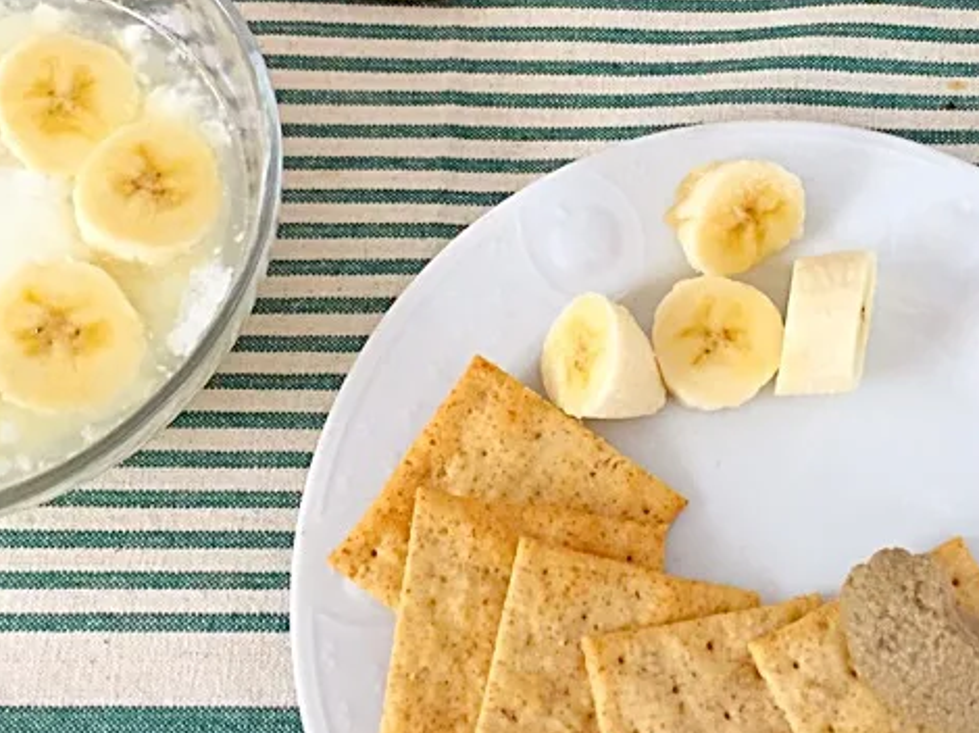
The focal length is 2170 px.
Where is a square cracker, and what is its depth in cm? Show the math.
Position in the image: (496, 469)
Edge pixels: (330, 557), (625, 457)
Apparent span = √((625 - 330)² + (557 - 457)²) = 311 px
Physical span ≈ 5.4 cm
Distance = focal length · physical span / apparent span = 2170 · 5.4 / 311 = 37.7 cm
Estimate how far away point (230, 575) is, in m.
0.388
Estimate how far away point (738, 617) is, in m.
0.368
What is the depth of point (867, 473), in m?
0.384
